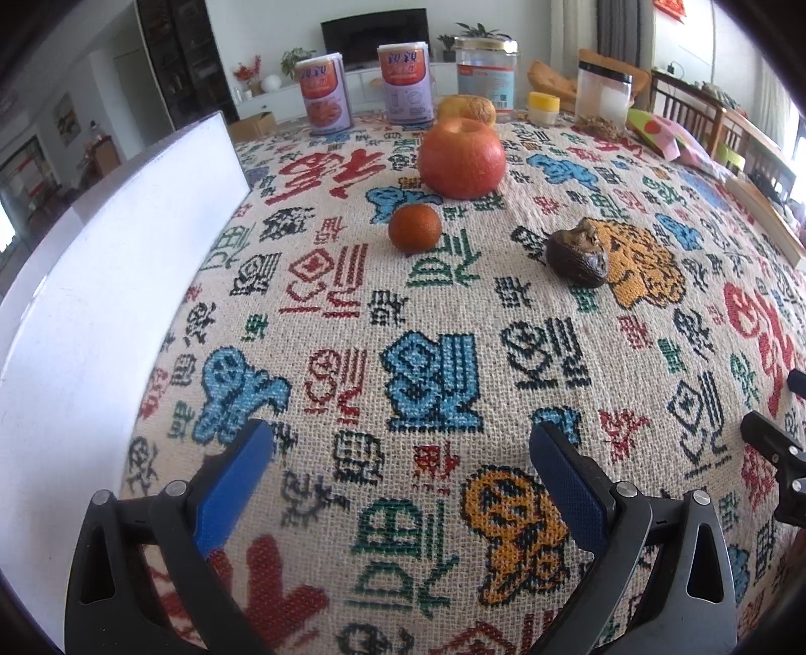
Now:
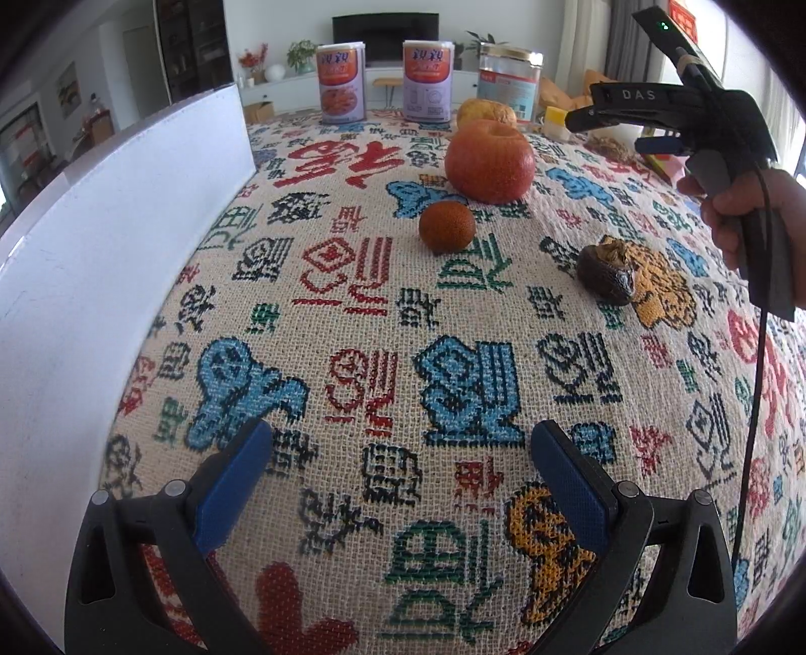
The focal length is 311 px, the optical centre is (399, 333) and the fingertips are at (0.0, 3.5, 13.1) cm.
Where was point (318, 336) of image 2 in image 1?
[300, 340]
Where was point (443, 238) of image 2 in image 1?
[409, 240]
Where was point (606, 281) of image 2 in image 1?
[572, 265]
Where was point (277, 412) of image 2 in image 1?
[266, 407]
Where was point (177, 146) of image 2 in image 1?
[170, 182]
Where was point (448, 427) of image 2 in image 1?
[408, 414]
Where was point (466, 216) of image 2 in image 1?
[429, 217]
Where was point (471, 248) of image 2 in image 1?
[442, 245]
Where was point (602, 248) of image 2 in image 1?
[570, 232]
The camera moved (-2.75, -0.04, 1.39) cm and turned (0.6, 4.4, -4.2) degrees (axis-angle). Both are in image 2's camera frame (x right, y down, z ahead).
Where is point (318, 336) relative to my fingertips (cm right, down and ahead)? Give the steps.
Same point in image 1: (300, 340)
Lens distortion: small
Corrected for the turn = (300, 340) rotated by (-0.6, -4.4, 4.2) degrees = (273, 335)
Disparity in x = 273 - 318 = -45 px
Pixels from centre = 273 - 399 = -126 px
Depth = (focal length × move right - pixels from centre × move ahead) / disparity = (311 × (-2.75) - (-126) × 1.39) / (-45) = (-855.25 - (-175.14)) / (-45) = -680.11 / (-45) = 15.1 cm
Right of the camera = (x - centre x) × depth / focal length = (318 - 399) × 15.1 / 311 = -3.9 cm
Down from the camera = (y - centre y) × depth / focal length = (336 - 333) × 15.1 / 311 = 0.1 cm
From the fingertips = (right, down, depth) - fingertips = (-3.9, 0.1, 15.1) - (0.0, 3.5, 13.1) = (-3.9, -3.4, 2.0) cm
Between the fingers? no
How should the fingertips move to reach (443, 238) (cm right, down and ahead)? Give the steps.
Same point in image 1: (409, 240)
Lens distortion: small
Corrected for the turn = (409, 240) rotated by (-0.6, -4.4, 4.2) degrees = (392, 244)
Disparity in x = 392 - 443 = -51 px
Pixels from centre = 392 - 399 = -7 px
Depth = (focal length × move right - pixels from centre × move ahead) / disparity = (311 × (-2.75) - (-7) × 1.39) / (-51) = (-855.25 - (-9.73)) / (-51) = -845.52 / (-51) = 16.6 cm
Right of the camera ≈ 2.5 cm
Down from the camera ≈ -5.3 cm
From the fingertips = (right, down, depth) - fingertips = (2.5, -5.3, 16.6) - (0.0, 3.5, 13.1) = (2.5, -8.8, 3.5) cm
Between the fingers? no
